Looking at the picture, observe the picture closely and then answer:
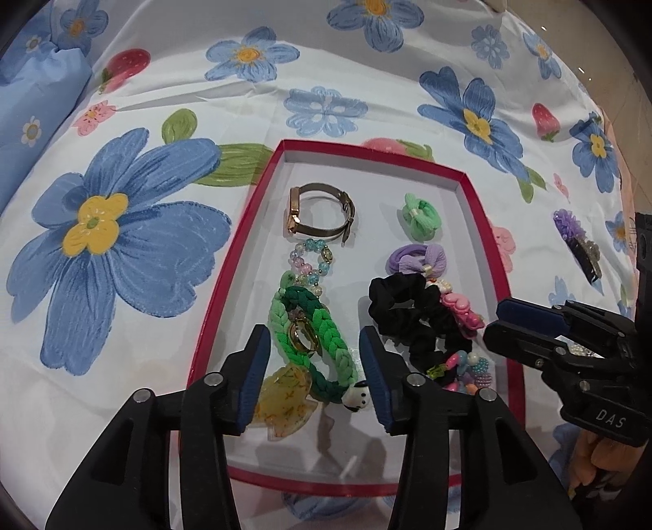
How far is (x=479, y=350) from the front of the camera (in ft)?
0.518

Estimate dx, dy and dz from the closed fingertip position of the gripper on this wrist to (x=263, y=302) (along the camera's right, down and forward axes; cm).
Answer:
(-3.5, -1.1, 3.8)

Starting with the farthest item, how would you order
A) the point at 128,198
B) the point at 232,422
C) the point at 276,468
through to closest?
the point at 128,198, the point at 276,468, the point at 232,422

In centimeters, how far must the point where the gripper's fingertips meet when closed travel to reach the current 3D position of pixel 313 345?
2.6

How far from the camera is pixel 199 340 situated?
127 millimetres

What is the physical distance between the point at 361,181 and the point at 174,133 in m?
0.228

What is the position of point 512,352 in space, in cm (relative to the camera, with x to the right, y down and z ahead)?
(10.9, 4.7, 10.1)

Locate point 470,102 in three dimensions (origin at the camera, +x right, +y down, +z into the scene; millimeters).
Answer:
(319, -340, 358)

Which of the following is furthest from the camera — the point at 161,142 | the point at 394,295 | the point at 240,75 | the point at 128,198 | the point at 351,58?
the point at 351,58

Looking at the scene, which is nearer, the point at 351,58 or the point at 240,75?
the point at 240,75

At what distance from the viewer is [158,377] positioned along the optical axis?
4.90 inches

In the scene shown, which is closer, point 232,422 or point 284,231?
point 232,422

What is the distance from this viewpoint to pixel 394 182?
0.823ft

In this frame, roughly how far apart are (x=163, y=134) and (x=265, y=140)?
0.131 metres

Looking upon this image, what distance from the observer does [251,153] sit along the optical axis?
0.241m

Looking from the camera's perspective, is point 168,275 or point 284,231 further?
point 284,231

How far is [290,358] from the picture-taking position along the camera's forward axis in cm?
14.4

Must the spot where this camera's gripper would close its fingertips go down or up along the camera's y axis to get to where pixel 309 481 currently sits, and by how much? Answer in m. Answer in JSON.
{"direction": "down", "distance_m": 0.090}

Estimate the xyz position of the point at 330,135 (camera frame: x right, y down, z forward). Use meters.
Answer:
(0.020, -0.166, 0.284)

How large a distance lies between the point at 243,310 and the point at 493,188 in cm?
34.1

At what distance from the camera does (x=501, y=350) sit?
0.350 ft

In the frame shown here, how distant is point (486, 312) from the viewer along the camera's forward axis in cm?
17.6

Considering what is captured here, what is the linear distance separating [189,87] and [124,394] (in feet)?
1.241

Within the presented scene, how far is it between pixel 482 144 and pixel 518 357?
0.397 metres

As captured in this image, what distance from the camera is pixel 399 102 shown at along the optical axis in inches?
12.61

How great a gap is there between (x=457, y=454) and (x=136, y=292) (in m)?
0.254

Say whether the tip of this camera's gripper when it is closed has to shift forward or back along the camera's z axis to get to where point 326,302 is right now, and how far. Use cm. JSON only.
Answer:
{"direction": "forward", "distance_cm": 4.3}
